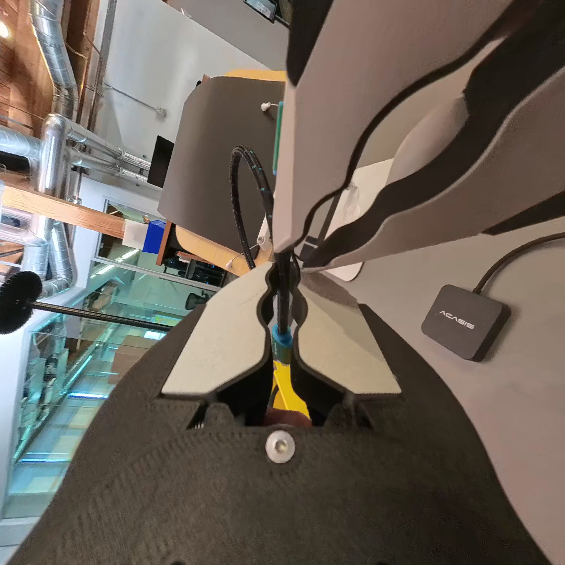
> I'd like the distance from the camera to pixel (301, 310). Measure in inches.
3.8
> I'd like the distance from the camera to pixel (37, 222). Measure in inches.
95.6
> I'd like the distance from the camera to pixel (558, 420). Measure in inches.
6.7
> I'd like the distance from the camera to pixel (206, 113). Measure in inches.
18.5
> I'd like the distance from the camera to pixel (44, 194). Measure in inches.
90.9
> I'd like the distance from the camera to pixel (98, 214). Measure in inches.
93.5
